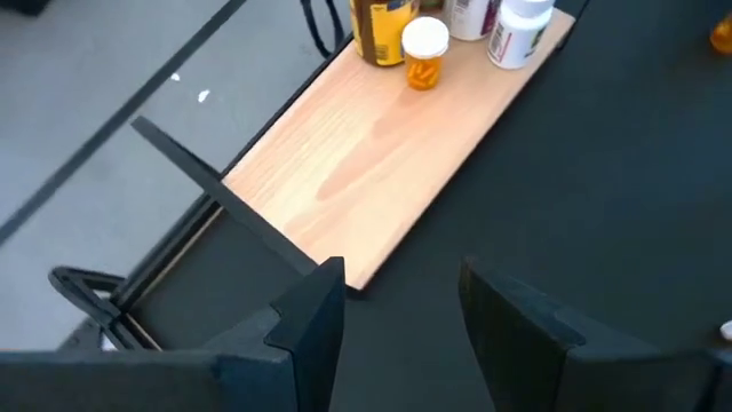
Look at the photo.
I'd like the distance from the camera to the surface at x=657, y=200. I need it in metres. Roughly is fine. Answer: 0.40 m
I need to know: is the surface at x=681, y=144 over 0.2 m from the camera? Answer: yes
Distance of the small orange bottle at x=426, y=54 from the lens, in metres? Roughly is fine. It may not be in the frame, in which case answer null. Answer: 0.36 m
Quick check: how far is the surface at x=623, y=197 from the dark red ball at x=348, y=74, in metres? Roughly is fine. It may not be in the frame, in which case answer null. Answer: null
